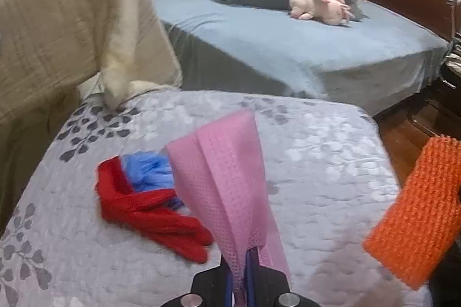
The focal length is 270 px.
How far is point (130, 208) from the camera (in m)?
0.273
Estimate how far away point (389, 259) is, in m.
0.183
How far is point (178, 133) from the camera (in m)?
0.413
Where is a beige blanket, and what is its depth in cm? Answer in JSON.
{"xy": [75, 18], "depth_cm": 35.8}
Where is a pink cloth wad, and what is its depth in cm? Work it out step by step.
Pixel: (217, 165)
Edges: (208, 124), (243, 279)
Apparent span = √((243 − 208)² + (279 − 124)²) = 159 px
True span ≈ 6.4 cm
Distance from the camera = focal length × true span / apparent span = 270 × 6.4 / 159 = 10.9 cm
